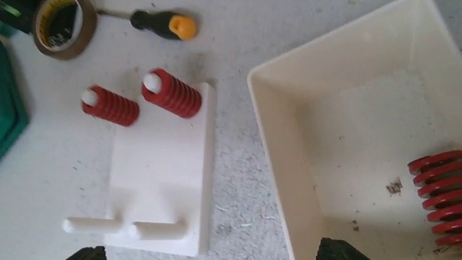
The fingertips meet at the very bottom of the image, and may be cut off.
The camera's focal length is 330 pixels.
Relative to the fingertips, the closer of the screwdriver at (170, 25) and the large red spring at (444, 175) is the large red spring.
